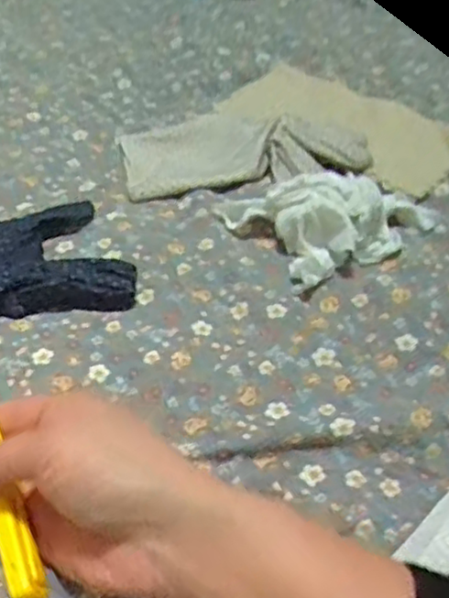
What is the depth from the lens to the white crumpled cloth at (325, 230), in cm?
45.9
